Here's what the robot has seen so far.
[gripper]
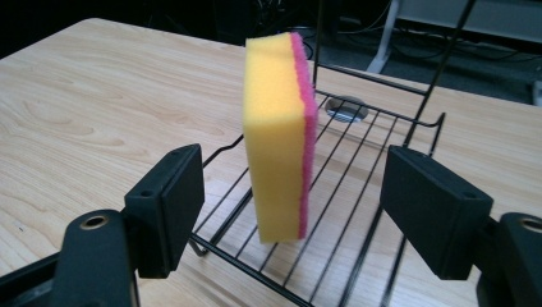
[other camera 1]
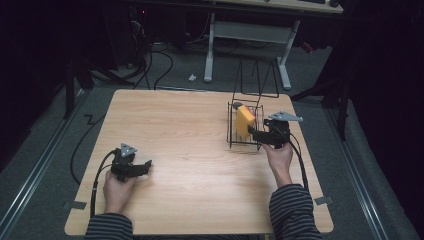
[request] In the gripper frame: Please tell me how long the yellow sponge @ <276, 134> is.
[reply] Approximately 12cm.
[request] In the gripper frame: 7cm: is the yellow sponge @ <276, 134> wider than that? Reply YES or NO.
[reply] NO.
